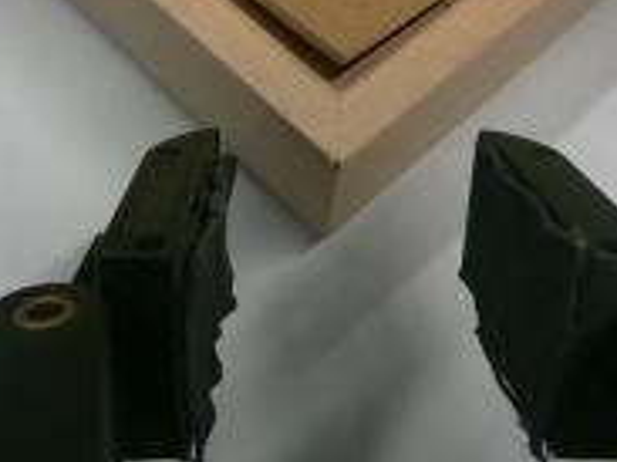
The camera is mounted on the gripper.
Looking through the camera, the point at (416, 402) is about 0.12 meters away.
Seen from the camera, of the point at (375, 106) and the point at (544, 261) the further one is the point at (375, 106).
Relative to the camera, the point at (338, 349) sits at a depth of 0.12 meters.
